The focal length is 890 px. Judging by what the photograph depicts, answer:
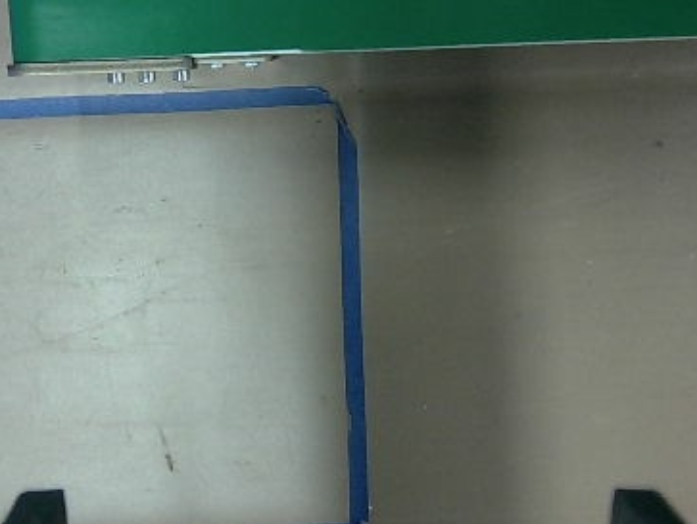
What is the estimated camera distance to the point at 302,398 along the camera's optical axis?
1.592ft

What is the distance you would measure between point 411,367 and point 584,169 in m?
0.14

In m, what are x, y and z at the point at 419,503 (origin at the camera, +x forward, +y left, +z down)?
(0.504, -0.038, 0.131)

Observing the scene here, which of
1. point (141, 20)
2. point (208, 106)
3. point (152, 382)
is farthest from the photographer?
point (152, 382)

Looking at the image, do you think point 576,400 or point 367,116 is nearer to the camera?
point 367,116

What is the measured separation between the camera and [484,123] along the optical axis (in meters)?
0.46

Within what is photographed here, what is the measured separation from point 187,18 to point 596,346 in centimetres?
27.7

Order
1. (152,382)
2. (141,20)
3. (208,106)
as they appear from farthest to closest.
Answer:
1. (152,382)
2. (208,106)
3. (141,20)

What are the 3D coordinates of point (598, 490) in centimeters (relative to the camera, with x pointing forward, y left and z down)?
(51.0, -13.5, 12.4)

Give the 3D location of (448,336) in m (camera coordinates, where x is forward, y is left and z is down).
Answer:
(0.484, -0.053, 0.039)

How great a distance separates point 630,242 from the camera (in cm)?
48.1

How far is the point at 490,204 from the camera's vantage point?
1.544ft

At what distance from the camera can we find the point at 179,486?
490 mm

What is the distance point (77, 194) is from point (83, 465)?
14.8 cm

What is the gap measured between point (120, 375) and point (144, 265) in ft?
0.20

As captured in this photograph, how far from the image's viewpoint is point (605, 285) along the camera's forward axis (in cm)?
48.5

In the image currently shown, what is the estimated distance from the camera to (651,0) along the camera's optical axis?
1.262 ft

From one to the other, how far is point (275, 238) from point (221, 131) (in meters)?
0.06

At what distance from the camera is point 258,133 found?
0.45 meters

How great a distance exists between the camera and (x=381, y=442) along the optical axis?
49.4 centimetres

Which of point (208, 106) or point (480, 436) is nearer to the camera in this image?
point (208, 106)

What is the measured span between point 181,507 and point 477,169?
242 millimetres
